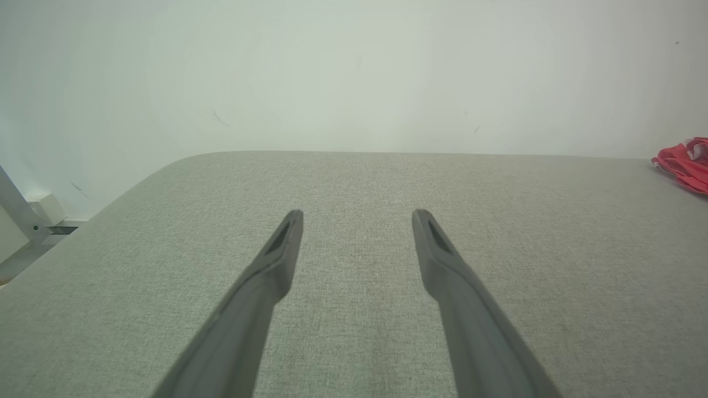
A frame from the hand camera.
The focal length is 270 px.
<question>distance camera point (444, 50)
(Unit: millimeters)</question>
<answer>527</answer>
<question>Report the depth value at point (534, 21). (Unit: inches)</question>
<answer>19.5</answer>
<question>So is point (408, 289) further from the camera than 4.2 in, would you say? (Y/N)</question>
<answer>Y</answer>
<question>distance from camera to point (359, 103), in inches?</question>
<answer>22.9</answer>
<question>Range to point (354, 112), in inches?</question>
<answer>23.3</answer>
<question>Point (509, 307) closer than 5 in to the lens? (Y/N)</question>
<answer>N</answer>
